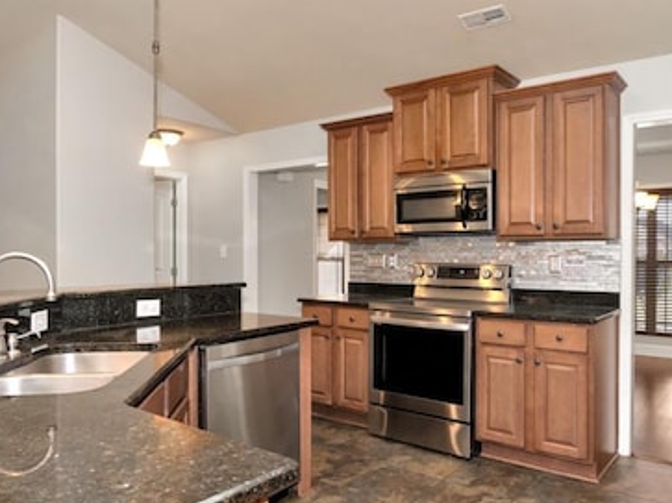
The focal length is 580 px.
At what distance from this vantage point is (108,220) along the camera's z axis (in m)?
4.45

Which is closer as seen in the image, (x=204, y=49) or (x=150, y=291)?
(x=150, y=291)

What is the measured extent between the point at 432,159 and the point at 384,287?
1.20m

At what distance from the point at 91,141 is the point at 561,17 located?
330 cm

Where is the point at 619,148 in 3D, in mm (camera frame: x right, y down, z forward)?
(1706, -617, 3404)

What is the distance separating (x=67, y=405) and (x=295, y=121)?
12.8 ft

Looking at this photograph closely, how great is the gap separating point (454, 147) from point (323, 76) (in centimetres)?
120

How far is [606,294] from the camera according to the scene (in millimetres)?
3485

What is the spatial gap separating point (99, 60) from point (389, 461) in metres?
3.52

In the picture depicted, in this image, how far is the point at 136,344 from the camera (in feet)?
7.39

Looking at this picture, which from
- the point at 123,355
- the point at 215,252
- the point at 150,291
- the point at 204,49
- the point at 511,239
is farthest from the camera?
the point at 215,252

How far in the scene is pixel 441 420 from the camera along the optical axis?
3464 millimetres

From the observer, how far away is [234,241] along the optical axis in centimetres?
553

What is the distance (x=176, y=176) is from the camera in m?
5.88

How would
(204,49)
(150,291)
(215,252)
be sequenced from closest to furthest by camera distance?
1. (150,291)
2. (204,49)
3. (215,252)

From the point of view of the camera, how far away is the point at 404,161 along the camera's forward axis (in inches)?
155

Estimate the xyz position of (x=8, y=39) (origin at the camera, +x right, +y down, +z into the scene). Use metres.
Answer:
(-2.42, -1.57, 4.43)

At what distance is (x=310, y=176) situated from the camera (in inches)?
250

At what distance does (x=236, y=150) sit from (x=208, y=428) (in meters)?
3.55

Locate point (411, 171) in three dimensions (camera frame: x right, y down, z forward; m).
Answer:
(0.52, -0.54, 3.90)

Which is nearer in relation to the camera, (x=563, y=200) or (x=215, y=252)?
(x=563, y=200)

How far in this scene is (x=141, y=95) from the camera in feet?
15.4
